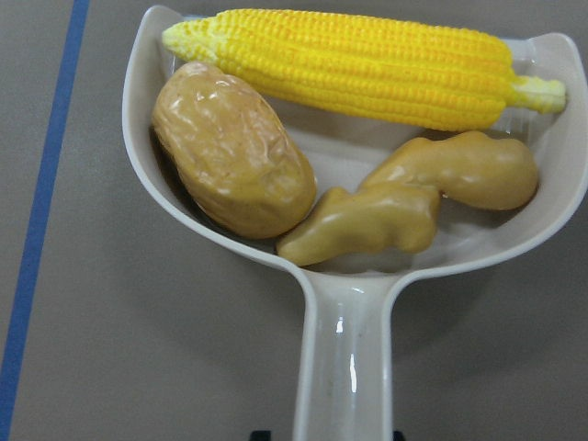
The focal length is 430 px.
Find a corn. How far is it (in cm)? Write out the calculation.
Pixel: (434, 77)
Edge pixels: (163, 40), (565, 94)
Size in pixels = sqrt((565 - 163)^2 + (94 - 40)^2) = 406 px
Physical size ≈ 20.6 cm
Depth = focal length * physical size / size in pixels = 430 * 20.6 / 406 = 21.8 cm
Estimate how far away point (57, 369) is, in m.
0.211
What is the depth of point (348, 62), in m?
0.207
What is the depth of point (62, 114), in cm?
24.9
